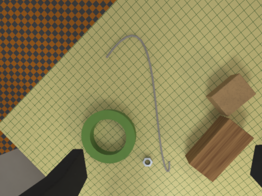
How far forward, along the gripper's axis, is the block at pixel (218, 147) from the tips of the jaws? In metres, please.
Roughly 0.218 m.
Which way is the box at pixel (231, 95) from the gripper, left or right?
I'd say right.
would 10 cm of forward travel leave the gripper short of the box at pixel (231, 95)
Yep
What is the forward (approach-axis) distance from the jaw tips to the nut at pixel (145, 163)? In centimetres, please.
25.8 cm.
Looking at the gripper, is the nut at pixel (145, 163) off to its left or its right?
Pretty sure it's left.
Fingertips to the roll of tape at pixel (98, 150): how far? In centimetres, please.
30.6 cm from the fingertips.
